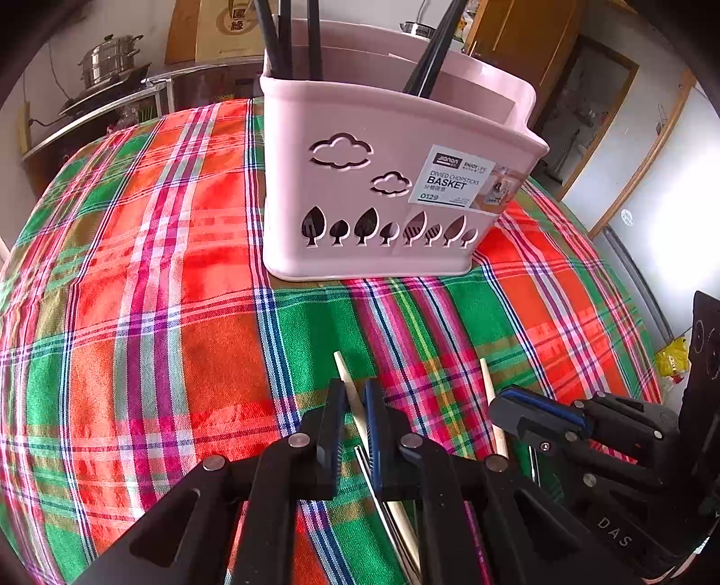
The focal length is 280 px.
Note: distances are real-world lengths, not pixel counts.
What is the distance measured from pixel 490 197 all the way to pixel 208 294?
16.4cm

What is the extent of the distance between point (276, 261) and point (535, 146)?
156 mm

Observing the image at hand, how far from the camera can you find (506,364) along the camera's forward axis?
0.507 feet

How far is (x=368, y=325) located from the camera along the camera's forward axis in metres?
0.15

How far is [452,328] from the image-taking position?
0.523 ft

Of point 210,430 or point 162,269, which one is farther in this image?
point 162,269

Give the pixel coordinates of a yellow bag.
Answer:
[672, 360]

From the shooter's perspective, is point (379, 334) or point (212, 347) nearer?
point (212, 347)

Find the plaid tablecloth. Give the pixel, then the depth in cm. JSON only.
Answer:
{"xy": [157, 269], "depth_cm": 13.6}

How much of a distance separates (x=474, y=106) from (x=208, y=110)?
1.221 feet

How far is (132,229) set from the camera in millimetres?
147

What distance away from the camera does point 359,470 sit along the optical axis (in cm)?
11.0

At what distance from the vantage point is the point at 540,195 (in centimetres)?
32.1

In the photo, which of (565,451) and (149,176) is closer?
(565,451)

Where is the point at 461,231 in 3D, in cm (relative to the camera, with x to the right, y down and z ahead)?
(6.4, -5.2, 15.6)

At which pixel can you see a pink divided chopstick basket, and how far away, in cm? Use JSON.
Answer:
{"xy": [386, 179], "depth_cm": 11.3}

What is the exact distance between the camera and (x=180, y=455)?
0.09 m

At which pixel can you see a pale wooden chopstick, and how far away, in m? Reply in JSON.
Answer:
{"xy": [346, 378], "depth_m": 0.126}

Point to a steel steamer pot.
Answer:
(107, 59)

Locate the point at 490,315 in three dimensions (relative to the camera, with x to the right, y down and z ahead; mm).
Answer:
(90, 0, 171)

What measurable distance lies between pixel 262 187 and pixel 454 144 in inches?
5.93

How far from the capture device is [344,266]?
0.16 meters
